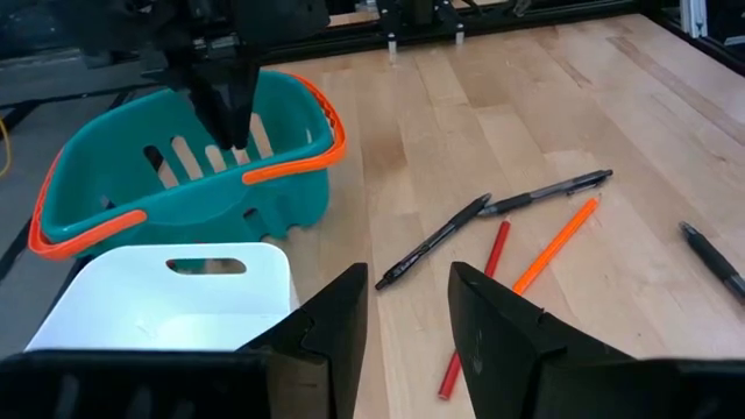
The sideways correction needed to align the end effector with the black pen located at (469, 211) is 7.4 centimetres right.
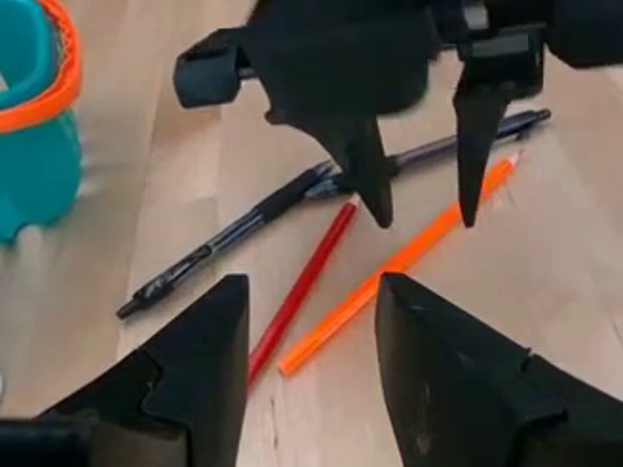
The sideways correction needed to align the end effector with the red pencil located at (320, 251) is 1.9 centimetres right.
